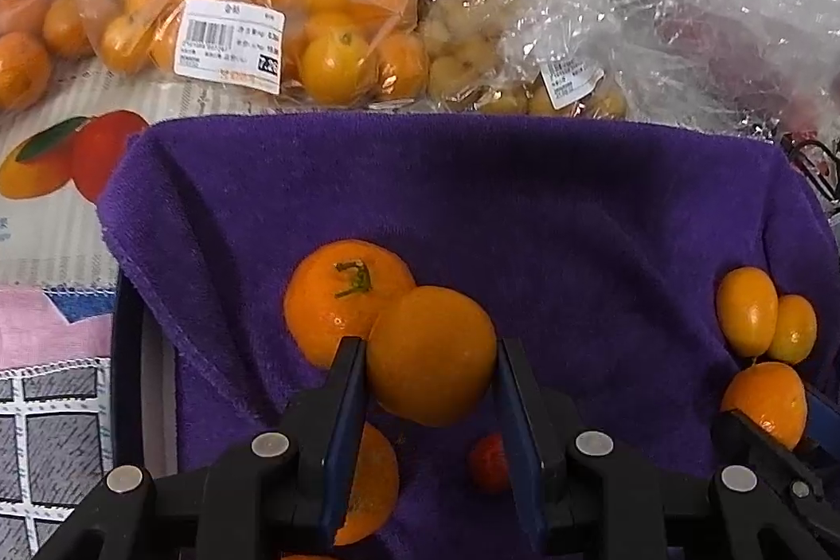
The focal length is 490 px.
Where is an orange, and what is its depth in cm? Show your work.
Location: (338, 291)
Edges: (293, 339), (384, 249)
Size in the image = √((384 - 293)² + (339 - 249)²) = 128 px
Physical size ≈ 3.8 cm
Distance = focal length · physical size / size in the image = 490 · 3.8 / 128 = 14.5 cm
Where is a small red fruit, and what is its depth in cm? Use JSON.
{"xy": [488, 467], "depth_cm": 14.3}
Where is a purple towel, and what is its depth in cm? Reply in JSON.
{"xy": [595, 240], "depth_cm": 20.3}
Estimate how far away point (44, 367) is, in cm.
13.2
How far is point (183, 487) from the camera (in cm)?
6.9
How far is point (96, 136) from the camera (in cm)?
18.2
